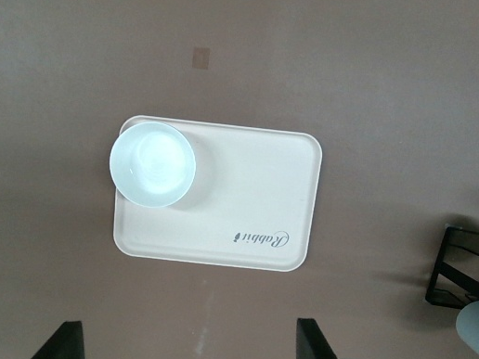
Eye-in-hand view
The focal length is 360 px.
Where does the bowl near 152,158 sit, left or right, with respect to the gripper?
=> The side of the gripper that the bowl near 152,158 is on is the left.
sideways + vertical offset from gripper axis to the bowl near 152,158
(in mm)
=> The in-plane displacement from the gripper axis to the bowl near 152,158 amounts to 83 millimeters to the left and 77 millimeters up.
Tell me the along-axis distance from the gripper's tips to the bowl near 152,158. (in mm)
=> The along-axis distance from the fingertips to the bowl near 152,158 works out to 383 millimeters.
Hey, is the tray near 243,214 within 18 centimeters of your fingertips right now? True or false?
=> false
